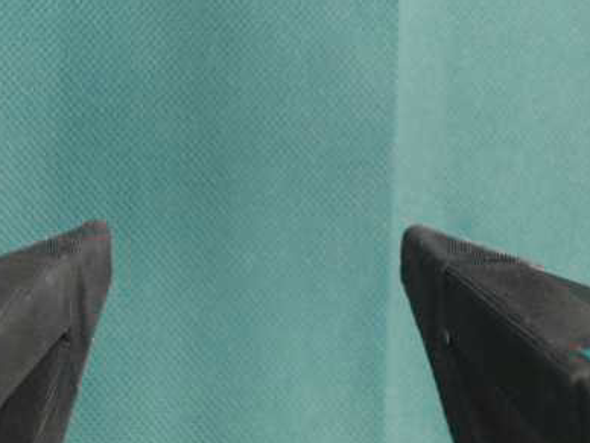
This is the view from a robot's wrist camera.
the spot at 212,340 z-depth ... 22.3 cm
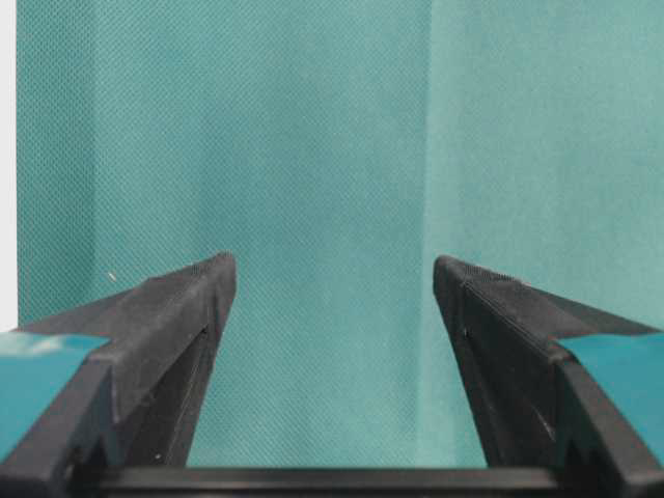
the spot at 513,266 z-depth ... 23.3 cm
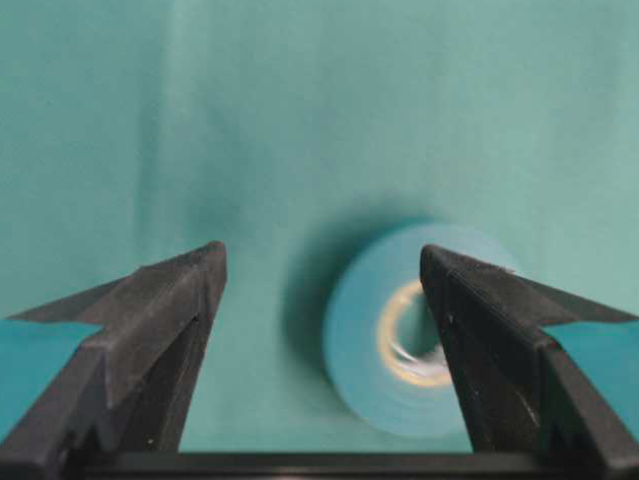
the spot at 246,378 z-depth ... 22.1 cm
